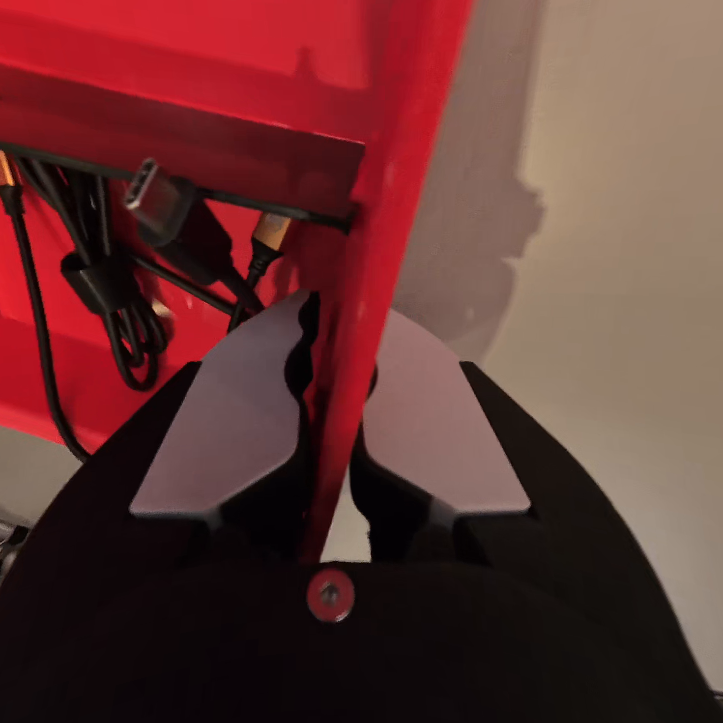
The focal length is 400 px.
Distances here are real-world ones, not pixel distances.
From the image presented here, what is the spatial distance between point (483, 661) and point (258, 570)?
0.03 meters

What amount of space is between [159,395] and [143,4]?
0.400 ft

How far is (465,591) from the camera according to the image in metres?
0.06

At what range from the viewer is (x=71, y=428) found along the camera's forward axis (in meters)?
0.18

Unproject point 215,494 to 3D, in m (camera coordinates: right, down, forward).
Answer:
(-0.025, 0.022, 0.068)

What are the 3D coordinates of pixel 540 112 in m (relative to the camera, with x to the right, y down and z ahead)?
(0.054, -0.077, 0.116)

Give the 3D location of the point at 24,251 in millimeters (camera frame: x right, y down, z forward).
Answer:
(-139, -46, 150)

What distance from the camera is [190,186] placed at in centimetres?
8.0

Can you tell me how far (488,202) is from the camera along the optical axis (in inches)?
5.30

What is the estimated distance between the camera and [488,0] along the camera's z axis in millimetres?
101

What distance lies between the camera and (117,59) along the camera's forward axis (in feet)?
0.38

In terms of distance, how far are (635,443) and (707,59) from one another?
142 millimetres

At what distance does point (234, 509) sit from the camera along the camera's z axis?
0.220 ft

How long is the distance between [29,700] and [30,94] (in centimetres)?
15.0

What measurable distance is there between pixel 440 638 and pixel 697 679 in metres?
0.03

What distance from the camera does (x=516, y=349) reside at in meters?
0.17

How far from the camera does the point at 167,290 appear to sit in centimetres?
17.4

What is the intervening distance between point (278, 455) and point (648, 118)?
0.451 feet
